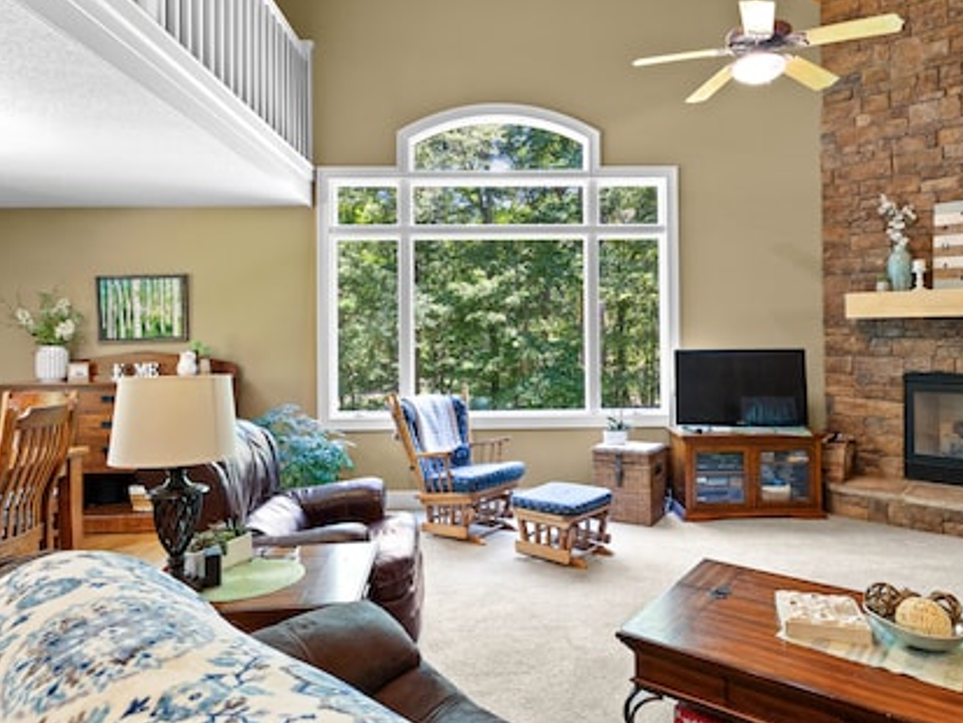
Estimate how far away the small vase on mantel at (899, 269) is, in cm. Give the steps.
Edge pixels: (898, 243), (900, 291)
Physical size ≈ 33.0 cm
Apparent size = sqrt((900 - 898)^2 + (291 - 243)^2) = 48 px
Focal length ≈ 680 px
Depth = focal length * physical size / apparent size = 680 * 33.0 / 48 = 467.5 cm
